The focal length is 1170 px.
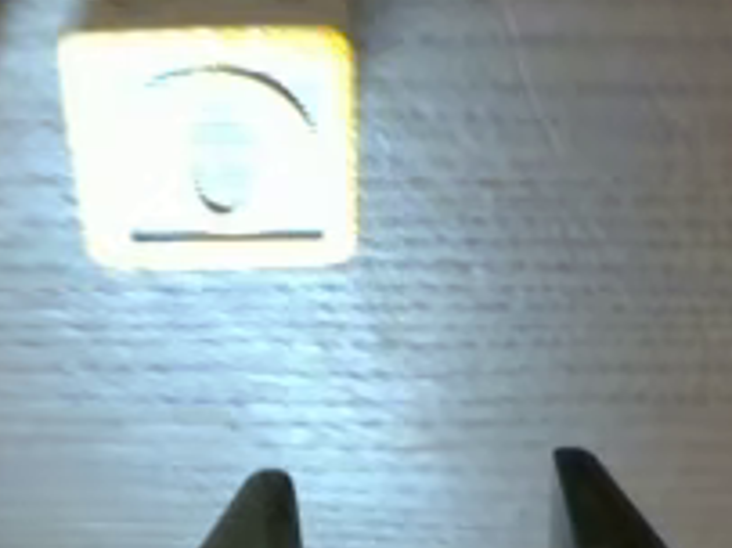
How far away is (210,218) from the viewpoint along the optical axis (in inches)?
5.15

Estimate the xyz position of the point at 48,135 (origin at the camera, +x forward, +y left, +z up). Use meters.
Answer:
(0.158, 0.043, 0.019)

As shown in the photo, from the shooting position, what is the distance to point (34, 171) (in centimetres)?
16.2

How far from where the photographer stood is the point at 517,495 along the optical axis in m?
0.202

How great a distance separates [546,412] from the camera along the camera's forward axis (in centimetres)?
19.1

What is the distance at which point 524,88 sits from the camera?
0.512ft

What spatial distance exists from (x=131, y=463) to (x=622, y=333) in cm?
8.1

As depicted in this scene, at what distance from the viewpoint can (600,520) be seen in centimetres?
8.2

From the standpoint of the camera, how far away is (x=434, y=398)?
0.189 metres

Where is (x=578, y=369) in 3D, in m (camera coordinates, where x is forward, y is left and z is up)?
(0.186, -0.033, -0.015)

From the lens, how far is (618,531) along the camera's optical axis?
3.17 inches

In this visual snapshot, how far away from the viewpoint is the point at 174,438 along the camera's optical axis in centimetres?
19.2

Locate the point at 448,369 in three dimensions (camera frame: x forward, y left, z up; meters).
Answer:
(0.185, -0.013, -0.014)
